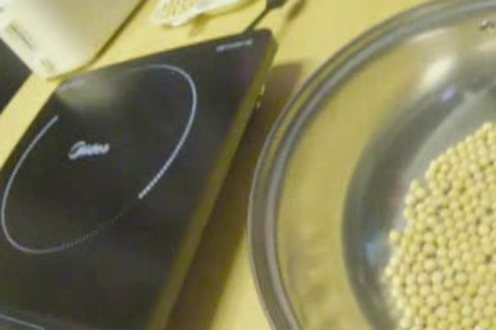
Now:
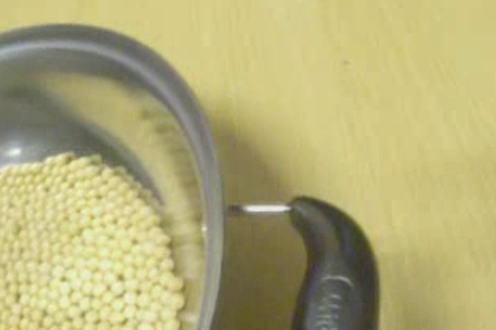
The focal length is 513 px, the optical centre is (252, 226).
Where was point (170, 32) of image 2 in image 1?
out of view
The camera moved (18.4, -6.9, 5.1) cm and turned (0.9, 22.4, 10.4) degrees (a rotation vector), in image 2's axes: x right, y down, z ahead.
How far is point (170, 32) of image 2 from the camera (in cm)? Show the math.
Match in image 1: out of view, so can't triangulate
Depth by eye ≈ 32.7 cm
